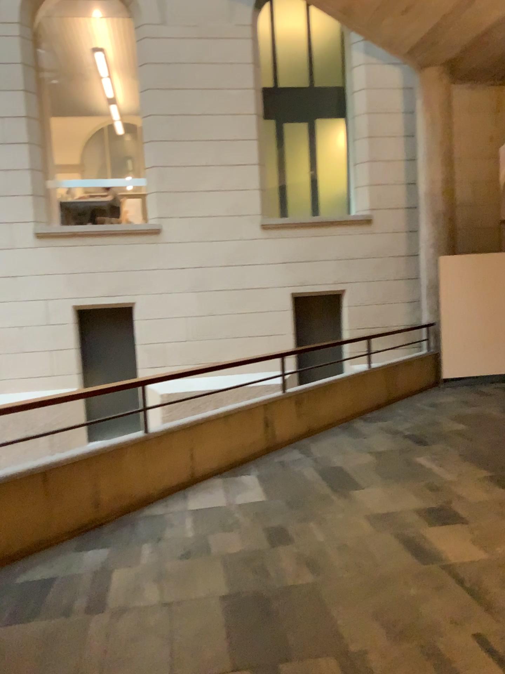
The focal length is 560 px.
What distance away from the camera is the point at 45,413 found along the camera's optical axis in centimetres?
378

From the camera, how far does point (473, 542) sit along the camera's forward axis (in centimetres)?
332

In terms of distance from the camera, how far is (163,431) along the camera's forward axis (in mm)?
4570

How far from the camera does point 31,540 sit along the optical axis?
3.61m

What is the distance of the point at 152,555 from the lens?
11.2ft

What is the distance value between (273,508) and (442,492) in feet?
4.10

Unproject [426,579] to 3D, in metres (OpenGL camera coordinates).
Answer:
(0.91, -1.29, -2.94)

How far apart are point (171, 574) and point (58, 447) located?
1303 mm

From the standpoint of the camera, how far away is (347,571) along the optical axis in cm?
307

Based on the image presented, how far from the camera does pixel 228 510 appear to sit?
4.05 meters

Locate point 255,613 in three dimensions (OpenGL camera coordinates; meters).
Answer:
(0.01, -1.36, -2.72)

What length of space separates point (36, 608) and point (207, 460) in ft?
6.94

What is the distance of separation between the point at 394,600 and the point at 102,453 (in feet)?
7.43

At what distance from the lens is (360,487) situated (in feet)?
14.2

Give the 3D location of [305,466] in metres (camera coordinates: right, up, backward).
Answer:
(0.46, -1.16, -4.94)

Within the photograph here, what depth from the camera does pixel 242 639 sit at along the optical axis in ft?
8.25
